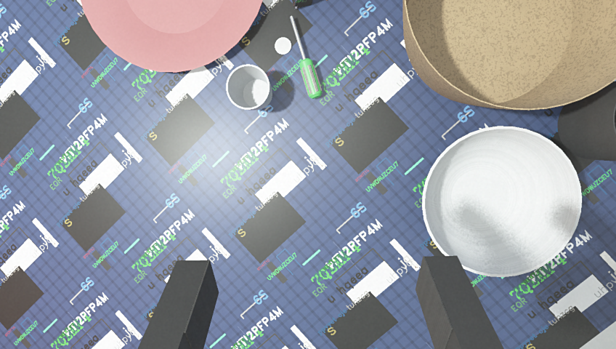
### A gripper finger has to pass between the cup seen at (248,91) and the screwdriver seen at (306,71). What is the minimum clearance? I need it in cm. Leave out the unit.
4

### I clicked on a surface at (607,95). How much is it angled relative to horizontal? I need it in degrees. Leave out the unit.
90

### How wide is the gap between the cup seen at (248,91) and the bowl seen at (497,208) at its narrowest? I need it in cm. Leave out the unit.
21

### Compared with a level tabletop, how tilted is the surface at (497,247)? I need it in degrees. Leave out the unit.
48

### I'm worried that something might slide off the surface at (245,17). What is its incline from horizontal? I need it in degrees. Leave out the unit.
15

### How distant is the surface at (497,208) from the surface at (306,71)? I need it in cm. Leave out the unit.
30

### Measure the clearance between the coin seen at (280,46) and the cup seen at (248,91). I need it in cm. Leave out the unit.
4

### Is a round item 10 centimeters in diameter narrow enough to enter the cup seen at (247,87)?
nope

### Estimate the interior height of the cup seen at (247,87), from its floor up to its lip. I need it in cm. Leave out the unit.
5

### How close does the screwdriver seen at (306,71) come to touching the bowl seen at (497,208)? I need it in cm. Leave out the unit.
17

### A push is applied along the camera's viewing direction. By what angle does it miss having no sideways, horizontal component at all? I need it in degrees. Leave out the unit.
6

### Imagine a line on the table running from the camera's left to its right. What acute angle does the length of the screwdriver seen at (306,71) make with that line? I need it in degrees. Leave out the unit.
72

